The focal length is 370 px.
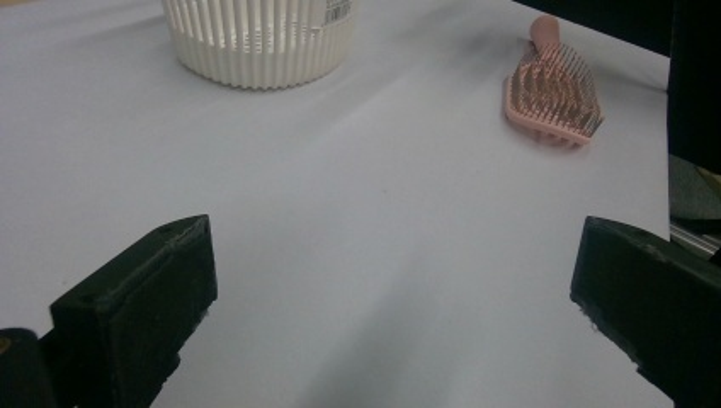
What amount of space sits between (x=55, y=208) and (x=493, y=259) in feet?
0.761

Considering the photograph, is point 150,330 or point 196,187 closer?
point 150,330

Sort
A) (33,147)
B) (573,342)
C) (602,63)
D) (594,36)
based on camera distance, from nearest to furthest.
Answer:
(573,342) → (33,147) → (602,63) → (594,36)

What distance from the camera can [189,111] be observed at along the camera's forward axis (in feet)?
0.816

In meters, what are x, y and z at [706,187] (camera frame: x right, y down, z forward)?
(1.414, -0.067, 1.498)

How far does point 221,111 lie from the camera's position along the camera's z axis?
0.254m

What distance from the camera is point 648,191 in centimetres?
27.7

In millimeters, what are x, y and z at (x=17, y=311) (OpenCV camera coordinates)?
(-140, 44, 150)

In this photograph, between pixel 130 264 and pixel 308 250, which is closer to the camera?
pixel 130 264

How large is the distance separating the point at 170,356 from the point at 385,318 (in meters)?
0.117

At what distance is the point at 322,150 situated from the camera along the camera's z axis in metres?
0.245

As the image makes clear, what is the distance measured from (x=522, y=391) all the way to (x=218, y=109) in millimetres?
244

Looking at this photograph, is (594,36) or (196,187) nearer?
(196,187)

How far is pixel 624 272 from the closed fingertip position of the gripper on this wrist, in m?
0.059

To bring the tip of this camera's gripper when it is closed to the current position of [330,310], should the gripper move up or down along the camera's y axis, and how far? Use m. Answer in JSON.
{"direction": "down", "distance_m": 0.042}

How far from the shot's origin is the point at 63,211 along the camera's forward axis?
0.183m

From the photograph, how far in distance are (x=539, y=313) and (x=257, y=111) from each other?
218mm

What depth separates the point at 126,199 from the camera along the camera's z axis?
19.4 centimetres

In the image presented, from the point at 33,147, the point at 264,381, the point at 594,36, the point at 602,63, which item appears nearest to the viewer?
the point at 264,381

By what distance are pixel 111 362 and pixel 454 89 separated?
32.4cm

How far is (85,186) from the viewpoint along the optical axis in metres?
0.195

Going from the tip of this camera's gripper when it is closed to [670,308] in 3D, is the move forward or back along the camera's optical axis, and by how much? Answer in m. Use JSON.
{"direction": "back", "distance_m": 0.048}

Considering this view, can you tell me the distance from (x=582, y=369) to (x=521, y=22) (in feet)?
1.429

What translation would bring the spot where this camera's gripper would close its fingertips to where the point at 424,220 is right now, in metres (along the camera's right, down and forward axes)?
(0.028, 0.002, 0.106)

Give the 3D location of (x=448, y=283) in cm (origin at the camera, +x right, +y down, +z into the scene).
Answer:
(4.6, 4.1, 19.4)

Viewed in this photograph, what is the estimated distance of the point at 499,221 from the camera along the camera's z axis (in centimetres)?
22.9

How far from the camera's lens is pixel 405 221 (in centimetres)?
21.6
